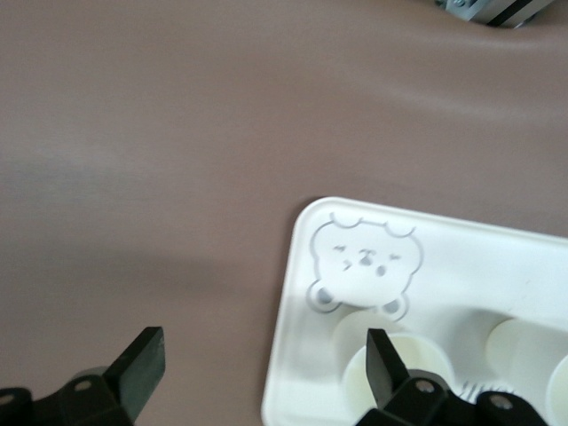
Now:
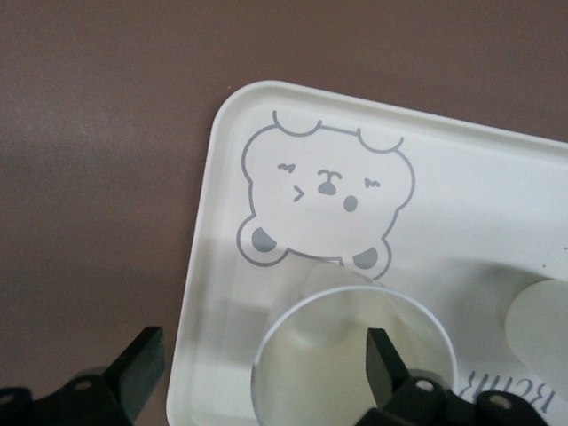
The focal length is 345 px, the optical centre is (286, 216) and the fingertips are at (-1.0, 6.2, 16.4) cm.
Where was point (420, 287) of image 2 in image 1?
[427, 325]
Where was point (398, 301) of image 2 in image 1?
[415, 337]
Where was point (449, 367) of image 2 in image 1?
[449, 378]
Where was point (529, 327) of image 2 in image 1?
[500, 351]
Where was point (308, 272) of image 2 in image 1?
[353, 317]
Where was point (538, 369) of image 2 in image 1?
[509, 380]
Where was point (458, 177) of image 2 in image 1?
[451, 251]
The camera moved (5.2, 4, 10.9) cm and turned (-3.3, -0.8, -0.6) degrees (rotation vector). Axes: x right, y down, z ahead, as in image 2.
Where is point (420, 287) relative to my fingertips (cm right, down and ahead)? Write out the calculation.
Match in image 1: (427, 325)
Lens distortion: small
Without the rotation = (427, 325) rotated by (3.3, 0.8, 0.6) degrees = (429, 306)
Disparity in y = 306 − 287 = 19 px
Pixels from centre = 306 − 216 = 90 px
Depth = (focal length × move down − pixels from centre × move ahead) / disparity = (345 × 4 − 90 × 10.9) / 19 = (1380 − 981) / 19 = 399 / 19 = 21.0 cm
Right of the camera = (x − centre x) × depth / focal length = (420 − 286) × 21.0 / 345 = 8.2 cm
Down from the camera = (y − centre y) × depth / focal length = (287 − 216) × 21.0 / 345 = 4.3 cm
Offset = (right, down, depth) − fingertips = (8.2, 4.3, 21.0) − (-1.0, 6.2, 16.4) = (9.2, -1.9, 4.6) cm
Between the fingers? no
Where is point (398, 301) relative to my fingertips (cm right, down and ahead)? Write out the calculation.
Match in image 1: (415, 337)
Lens distortion: small
Without the rotation = (415, 337) rotated by (3.3, 0.8, 0.6) degrees = (417, 317)
Disparity in x = 417 − 398 = 19 px
Pixels from centre = 417 − 286 = 131 px
Depth = (focal length × move right − pixels from centre × move ahead) / disparity = (345 × 5.2 − 131 × 10.9) / 19 = (1794 − 1427.9) / 19 = 366.1 / 19 = 19.3 cm
Right of the camera = (x − centre x) × depth / focal length = (398 − 286) × 19.3 / 345 = 6.3 cm
Down from the camera = (y − centre y) × depth / focal length = (301 − 216) × 19.3 / 345 = 4.8 cm
Offset = (right, down, depth) − fingertips = (6.3, 4.8, 19.3) − (-1.0, 6.2, 16.4) = (7.3, -1.4, 2.9) cm
Between the fingers? no
